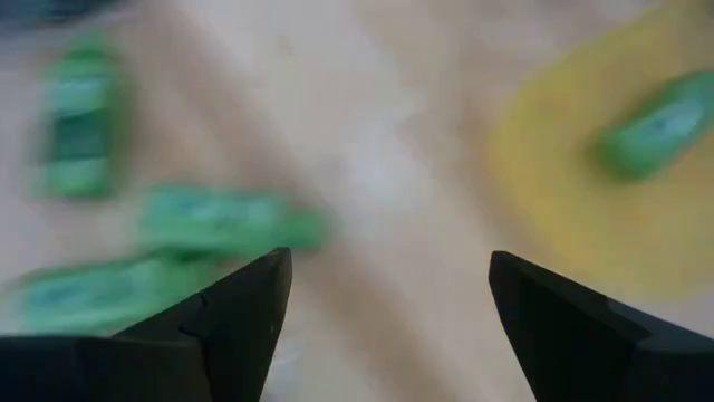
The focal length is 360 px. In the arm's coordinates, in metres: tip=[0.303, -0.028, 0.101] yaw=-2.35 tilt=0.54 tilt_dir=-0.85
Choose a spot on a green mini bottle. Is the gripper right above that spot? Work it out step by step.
Green mini bottle: pixel (640, 144)
Spot straight below the gripper: (365, 267)
Gap right in the image ≈ 0.160 m
Gap up in the image ≈ 0.072 m
Image right, in the arm's axes = (cos(yaw), sin(yaw)) = (cos(-2.35), sin(-2.35)) = (-0.703, -0.711)
Image up, in the arm's axes = (-sin(yaw), cos(yaw)) = (0.711, -0.703)
Move = gap right * image right + gap up * image up = 0.160 * (-0.703, -0.711) + 0.072 * (0.711, -0.703) = (-0.061, -0.164) m
Goal = tip + move = (0.303, -0.028) + (-0.061, -0.164) = (0.242, -0.192) m
Distance to move = sqrt((-0.061)^2 + (-0.164)^2) = 0.175 m
Lined up (within 0.02 m)? 0.175 >= 0.02, so no
